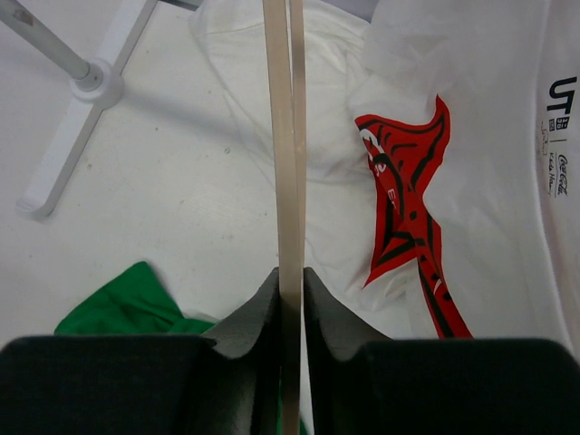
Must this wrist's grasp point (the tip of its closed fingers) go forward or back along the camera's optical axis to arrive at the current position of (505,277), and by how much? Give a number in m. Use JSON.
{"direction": "forward", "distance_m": 0.021}

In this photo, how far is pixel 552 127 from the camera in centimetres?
14.6

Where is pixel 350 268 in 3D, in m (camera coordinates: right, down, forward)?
(0.058, 0.050, 0.390)

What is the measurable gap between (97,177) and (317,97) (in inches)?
11.55

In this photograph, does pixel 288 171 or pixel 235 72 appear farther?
pixel 235 72

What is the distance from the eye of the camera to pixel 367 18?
1.388 ft

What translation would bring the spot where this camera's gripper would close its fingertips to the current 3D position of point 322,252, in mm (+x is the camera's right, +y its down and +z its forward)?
(29, 15, 251)

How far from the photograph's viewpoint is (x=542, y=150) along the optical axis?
0.147 meters

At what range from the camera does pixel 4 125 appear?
0.470 m

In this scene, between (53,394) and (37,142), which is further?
(37,142)

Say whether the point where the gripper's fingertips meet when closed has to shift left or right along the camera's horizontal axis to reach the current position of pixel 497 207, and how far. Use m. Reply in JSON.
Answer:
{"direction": "right", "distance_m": 0.101}

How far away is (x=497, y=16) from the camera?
0.570 ft

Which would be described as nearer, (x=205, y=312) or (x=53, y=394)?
(x=53, y=394)

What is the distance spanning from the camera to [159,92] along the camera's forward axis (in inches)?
18.00

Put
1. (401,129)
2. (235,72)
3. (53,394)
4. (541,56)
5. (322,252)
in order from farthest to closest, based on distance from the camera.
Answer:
(235,72) > (322,252) > (401,129) > (541,56) > (53,394)

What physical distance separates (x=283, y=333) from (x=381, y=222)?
288 millimetres

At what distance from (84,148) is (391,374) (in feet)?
1.710

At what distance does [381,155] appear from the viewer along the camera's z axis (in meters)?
0.313

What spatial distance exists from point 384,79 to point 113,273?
38.5cm

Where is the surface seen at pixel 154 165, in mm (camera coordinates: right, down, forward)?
(-178, -72, 444)

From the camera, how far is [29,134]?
1.527 feet

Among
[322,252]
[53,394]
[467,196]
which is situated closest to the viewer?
[53,394]

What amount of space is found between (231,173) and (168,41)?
0.204 meters

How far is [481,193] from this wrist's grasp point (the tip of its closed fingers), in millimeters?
114

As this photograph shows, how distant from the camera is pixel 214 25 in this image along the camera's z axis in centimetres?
42.2

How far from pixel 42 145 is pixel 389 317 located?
0.487m

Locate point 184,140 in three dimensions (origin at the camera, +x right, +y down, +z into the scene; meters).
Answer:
(-0.141, -0.104, 0.445)
